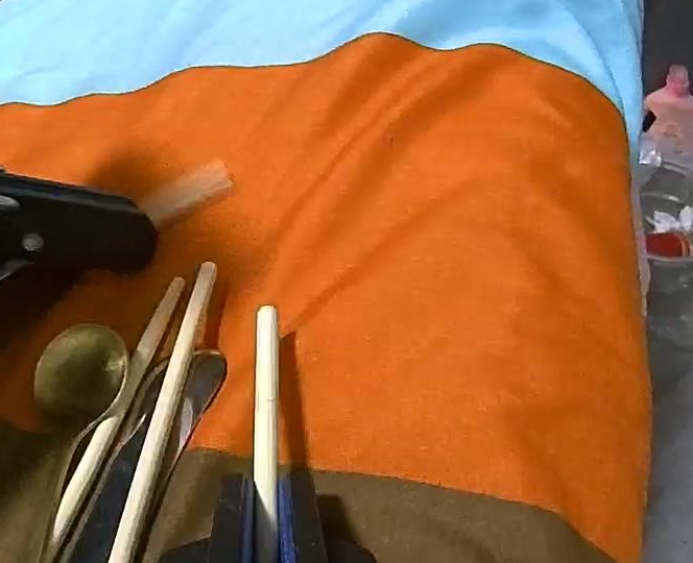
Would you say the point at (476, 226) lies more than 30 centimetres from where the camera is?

No.

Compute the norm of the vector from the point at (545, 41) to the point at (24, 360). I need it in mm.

205

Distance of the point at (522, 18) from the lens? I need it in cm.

22.0

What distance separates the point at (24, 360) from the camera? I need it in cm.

16.4

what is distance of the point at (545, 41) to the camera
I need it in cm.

21.7

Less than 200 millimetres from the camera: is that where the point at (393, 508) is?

Yes.

